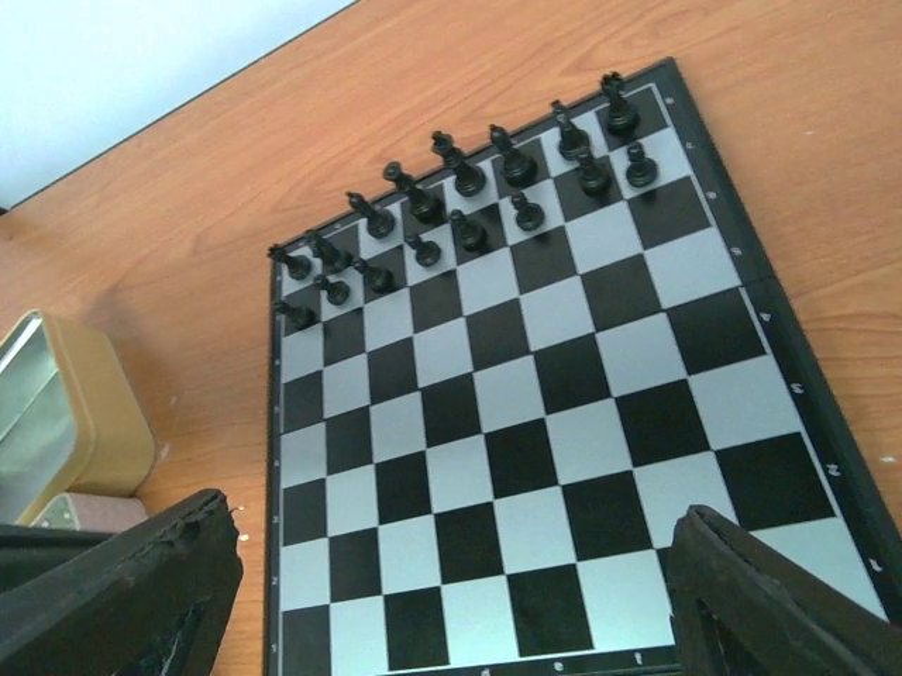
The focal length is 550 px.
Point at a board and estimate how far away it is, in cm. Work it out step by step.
Position in the image: (499, 430)
Edge pixels: (268, 580), (801, 331)
Span in the image = sqrt((801 - 268)^2 + (580 - 331)^2) = 588 px
Physical span: about 28.0 cm
Depth = focal length * physical span / span in the image = 550 * 28.0 / 588 = 26.2 cm
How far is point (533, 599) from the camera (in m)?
0.23
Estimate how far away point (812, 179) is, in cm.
24.9
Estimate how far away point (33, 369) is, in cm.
47.6
